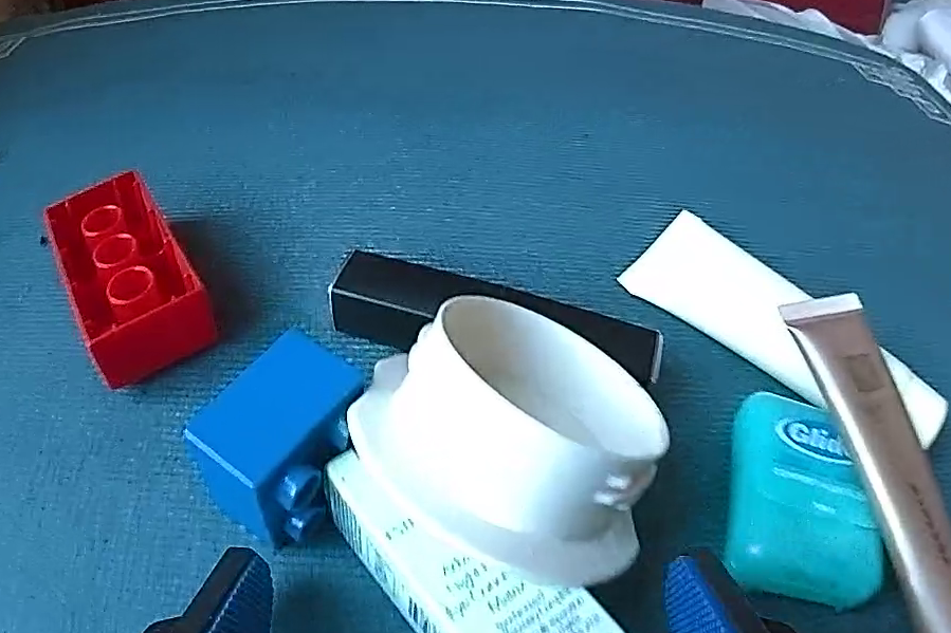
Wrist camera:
I'd like to know the width of the white cup. Answer in a sentence. In reality, the white cup is 2 inches wide.
How far is the blue brick near column 260, row 442 located from the white cup near column 513, row 413? Answer in a sentence. As the crow flies, the blue brick near column 260, row 442 to the white cup near column 513, row 413 is 2 inches.
What depth does the camera see the white cup at? Answer in a sentence. The white cup has a depth from the camera of 4 inches.
